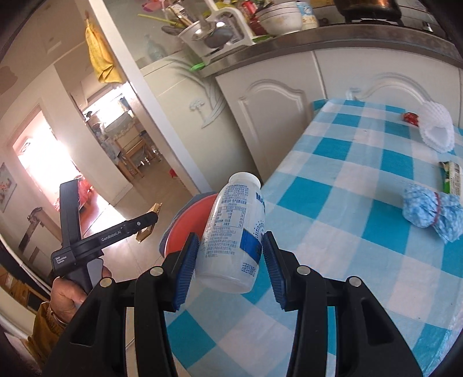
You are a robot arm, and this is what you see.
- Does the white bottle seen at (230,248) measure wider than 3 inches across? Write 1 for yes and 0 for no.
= 0
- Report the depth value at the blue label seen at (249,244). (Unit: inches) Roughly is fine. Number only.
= 4
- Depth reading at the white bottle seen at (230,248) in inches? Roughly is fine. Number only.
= 4
